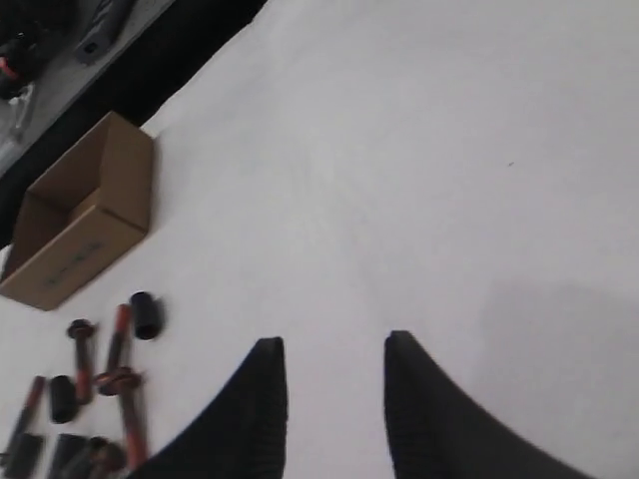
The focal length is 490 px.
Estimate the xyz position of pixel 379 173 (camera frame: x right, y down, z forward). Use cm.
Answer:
(3.4, -2.6, 29.3)

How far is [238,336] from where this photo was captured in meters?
0.305

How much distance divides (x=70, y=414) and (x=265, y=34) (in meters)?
0.373

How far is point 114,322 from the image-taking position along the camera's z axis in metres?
0.407

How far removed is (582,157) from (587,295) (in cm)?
6.5

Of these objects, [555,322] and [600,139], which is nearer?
[555,322]

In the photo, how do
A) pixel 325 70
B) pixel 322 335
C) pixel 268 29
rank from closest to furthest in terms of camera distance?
pixel 322 335 → pixel 325 70 → pixel 268 29

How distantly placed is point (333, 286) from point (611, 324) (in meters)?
0.137

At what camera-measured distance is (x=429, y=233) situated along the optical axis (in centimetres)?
24.9

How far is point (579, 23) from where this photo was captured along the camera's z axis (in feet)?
0.835

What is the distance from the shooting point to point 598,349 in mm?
178

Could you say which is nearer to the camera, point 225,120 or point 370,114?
point 370,114

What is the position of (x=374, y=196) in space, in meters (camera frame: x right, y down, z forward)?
(0.030, -0.012, 0.287)

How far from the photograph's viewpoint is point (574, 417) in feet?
0.567

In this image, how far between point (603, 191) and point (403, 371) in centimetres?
15.6

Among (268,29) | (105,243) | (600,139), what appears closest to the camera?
(600,139)

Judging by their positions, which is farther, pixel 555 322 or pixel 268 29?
pixel 268 29

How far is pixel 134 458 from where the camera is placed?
0.296 meters

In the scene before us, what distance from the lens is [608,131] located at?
8.51 inches

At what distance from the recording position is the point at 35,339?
487 mm

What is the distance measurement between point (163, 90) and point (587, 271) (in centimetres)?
55.1

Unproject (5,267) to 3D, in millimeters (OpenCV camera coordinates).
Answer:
(-299, 48, 460)

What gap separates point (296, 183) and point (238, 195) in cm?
6.3
